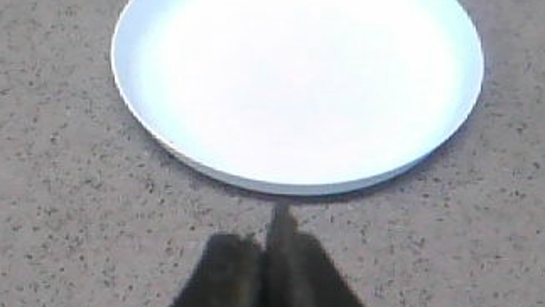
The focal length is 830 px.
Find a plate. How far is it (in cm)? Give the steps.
Location: (294, 64)
Endpoints: (112, 65), (483, 65)
Apparent size = 483 - 112 = 371 px
Actual size ≈ 18.3 cm
Depth = focal length × actual size / apparent size = 830 × 18.3 / 371 = 40.9 cm
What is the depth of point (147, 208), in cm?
36.5
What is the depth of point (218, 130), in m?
0.397
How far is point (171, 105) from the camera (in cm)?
40.7
